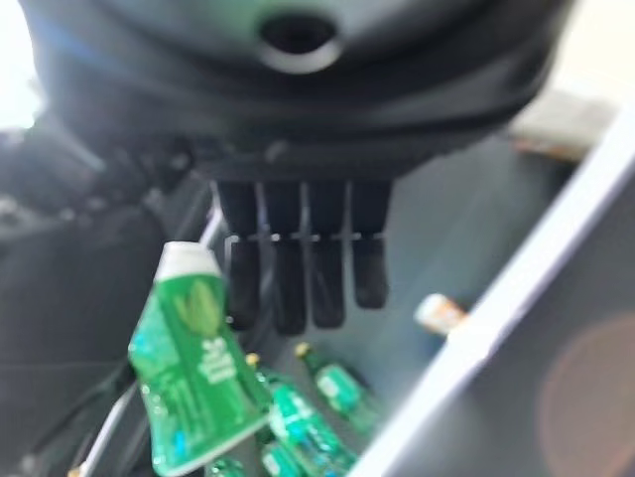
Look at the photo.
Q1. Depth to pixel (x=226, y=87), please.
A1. About 4.7 cm.

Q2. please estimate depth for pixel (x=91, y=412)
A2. About 7.3 cm.

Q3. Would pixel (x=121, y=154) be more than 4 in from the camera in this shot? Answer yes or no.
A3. No.

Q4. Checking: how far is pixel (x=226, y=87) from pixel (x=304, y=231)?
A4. About 7.5 cm.

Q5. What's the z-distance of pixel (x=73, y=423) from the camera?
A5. About 6.8 cm.

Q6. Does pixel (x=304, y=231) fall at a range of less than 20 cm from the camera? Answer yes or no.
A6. Yes.

